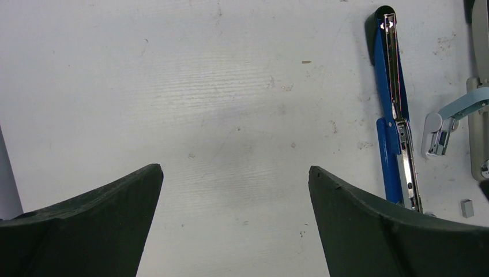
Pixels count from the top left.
Operator: What advance is still needed to bring the fingertips level with the blue stapler at (392, 124)? Answer in a sentence.
Robot: In the gripper's forward direction, the gap from the tips to the blue stapler at (392, 124) measures 140 mm.
Operator: In the left-right direction, how far is the blue stapler at (392, 124) from the fingers? Answer in a sentence.
Robot: The horizontal offset in the image from the tool tip to the blue stapler at (392, 124) is 197 mm right.
